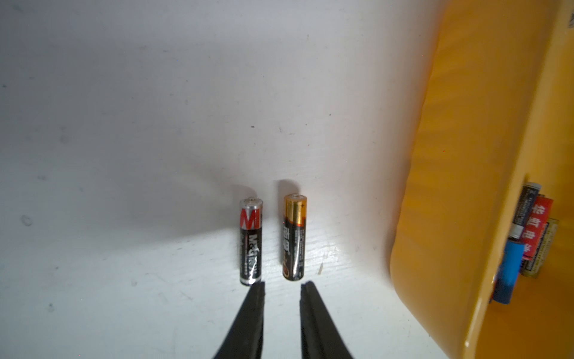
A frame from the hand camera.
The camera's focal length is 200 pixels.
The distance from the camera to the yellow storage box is 10 centimetres.
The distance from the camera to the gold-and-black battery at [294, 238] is 12 centimetres.
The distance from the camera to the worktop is 10 centimetres.
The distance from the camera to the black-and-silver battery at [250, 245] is 12 centimetres.
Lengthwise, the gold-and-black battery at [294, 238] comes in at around 5 centimetres.
